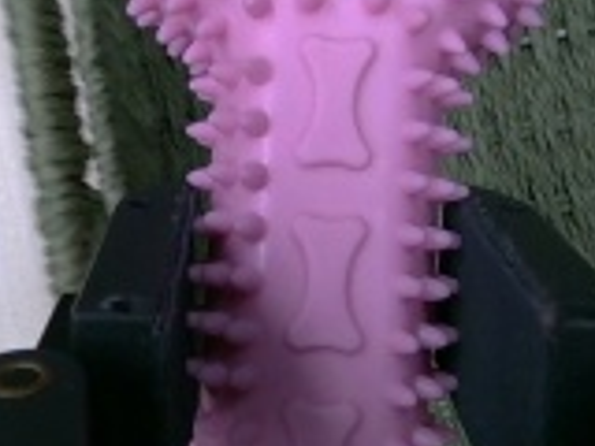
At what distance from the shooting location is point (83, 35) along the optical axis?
181 millimetres

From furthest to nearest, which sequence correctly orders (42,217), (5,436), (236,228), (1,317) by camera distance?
1. (1,317)
2. (42,217)
3. (236,228)
4. (5,436)

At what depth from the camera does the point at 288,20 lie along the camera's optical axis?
3.11 inches

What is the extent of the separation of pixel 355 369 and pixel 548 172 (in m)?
0.185

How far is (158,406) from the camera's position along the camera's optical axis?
68 millimetres

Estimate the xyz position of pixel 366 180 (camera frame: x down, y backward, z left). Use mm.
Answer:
(-4, -78, -6)

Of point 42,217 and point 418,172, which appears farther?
point 42,217

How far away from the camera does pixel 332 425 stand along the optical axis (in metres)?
0.077

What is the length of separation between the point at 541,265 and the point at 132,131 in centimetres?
14.7

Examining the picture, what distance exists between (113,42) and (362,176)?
0.468 ft

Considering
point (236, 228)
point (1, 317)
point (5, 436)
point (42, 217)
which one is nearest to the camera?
point (5, 436)

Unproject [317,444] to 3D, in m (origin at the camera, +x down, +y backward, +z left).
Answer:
(0.020, -0.076, -0.002)

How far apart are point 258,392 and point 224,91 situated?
0.098ft

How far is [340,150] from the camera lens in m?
0.078

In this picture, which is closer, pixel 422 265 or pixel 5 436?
pixel 5 436

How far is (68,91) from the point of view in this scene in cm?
13.7

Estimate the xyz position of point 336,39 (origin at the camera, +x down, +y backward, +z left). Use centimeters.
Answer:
(-1.8, -7.8, -0.4)

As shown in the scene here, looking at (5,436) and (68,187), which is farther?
(68,187)

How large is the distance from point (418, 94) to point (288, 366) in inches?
1.14

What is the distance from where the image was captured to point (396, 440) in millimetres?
77

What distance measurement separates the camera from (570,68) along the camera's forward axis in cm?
24.8

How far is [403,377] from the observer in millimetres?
79

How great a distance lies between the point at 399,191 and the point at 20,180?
0.203 meters
